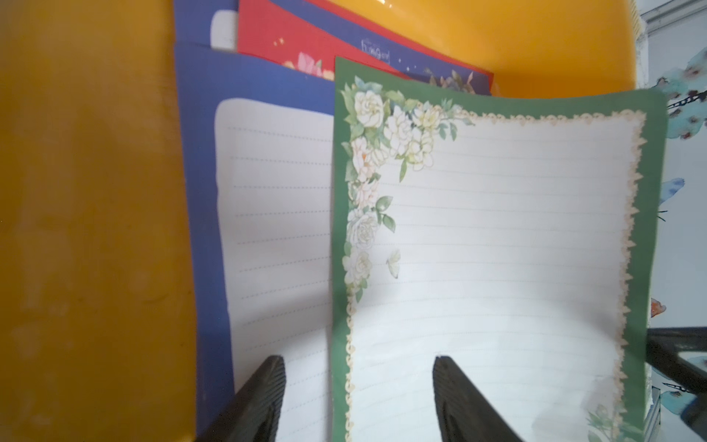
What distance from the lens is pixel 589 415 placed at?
0.422ft

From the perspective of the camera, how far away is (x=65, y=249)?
0.217ft

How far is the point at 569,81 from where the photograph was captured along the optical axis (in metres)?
0.143

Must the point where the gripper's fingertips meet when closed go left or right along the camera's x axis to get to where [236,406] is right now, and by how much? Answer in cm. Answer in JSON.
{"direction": "left", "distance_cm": 3.3}

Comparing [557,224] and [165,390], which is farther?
[557,224]

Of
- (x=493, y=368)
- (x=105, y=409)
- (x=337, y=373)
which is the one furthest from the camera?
(x=493, y=368)

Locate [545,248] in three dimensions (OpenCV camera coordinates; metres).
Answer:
(0.096, 0.011, 0.127)

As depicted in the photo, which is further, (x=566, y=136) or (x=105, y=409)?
(x=566, y=136)

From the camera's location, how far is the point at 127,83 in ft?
0.239

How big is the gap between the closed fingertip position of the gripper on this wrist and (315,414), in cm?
2.8

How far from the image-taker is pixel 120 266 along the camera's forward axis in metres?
0.072

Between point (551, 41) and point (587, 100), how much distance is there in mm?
42

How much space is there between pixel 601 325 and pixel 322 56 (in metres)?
0.175

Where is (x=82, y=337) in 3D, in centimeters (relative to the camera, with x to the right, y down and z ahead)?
(-7.6, 2.9, 6.8)

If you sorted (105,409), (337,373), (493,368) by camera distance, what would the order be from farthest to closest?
(493,368), (337,373), (105,409)

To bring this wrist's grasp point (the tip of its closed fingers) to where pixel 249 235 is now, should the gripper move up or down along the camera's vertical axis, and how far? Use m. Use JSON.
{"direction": "up", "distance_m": 0.047}

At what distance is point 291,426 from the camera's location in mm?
96

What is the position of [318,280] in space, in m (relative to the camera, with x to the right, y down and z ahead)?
(-0.015, 0.021, 0.099)

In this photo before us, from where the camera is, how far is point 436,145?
0.387 feet

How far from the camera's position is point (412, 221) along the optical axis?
0.381ft

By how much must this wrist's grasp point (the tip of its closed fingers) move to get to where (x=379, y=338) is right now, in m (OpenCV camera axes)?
(0.010, -0.003, 0.017)

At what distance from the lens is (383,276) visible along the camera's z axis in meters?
0.110

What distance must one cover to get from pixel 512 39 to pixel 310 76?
121mm

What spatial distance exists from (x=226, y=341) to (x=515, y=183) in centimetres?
14.3

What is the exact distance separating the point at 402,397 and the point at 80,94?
6.15 inches

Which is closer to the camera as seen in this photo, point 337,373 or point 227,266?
point 227,266

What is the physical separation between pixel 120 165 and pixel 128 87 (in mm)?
22
